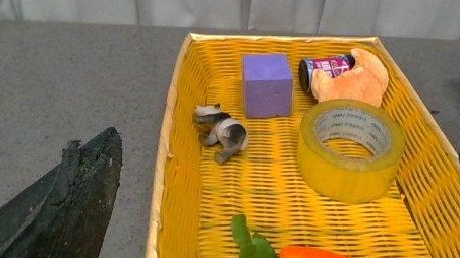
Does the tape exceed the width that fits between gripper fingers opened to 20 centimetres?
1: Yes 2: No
2: No

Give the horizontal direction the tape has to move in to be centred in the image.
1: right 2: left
2: left

